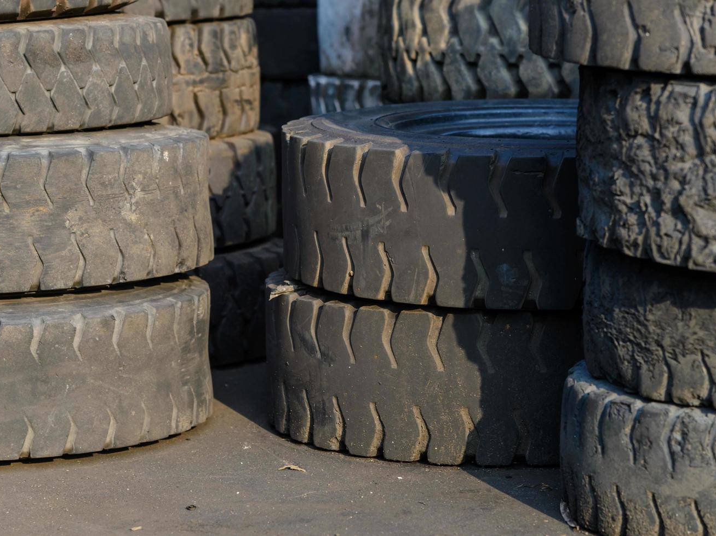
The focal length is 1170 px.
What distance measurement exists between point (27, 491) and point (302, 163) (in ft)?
3.65

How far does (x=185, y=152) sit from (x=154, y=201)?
0.58 feet

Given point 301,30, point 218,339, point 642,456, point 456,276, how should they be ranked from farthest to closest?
point 301,30, point 218,339, point 456,276, point 642,456

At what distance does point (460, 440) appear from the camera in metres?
3.05

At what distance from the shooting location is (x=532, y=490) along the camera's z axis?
291 centimetres

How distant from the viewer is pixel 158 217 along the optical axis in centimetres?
322

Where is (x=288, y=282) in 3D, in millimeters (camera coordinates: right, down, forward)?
(-198, 41, 3336)

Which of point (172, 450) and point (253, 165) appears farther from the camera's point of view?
point (253, 165)

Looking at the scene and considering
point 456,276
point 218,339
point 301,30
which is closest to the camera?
point 456,276

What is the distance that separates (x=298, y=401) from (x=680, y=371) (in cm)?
122

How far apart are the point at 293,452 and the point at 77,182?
940 millimetres

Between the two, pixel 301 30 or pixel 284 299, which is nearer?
pixel 284 299

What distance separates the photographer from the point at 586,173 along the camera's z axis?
2527 mm

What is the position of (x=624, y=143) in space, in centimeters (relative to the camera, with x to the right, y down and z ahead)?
(54, -25, 238)

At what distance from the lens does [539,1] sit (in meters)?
2.50

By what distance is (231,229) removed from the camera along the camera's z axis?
4222mm

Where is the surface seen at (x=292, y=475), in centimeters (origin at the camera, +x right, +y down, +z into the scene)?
(-17, 54, 307)

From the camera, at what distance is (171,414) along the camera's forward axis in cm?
332

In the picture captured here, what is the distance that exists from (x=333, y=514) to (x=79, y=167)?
112cm

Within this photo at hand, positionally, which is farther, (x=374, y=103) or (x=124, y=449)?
(x=374, y=103)

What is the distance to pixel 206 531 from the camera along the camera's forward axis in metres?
2.69

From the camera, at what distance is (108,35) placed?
3205 mm

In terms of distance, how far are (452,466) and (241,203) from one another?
1537 millimetres
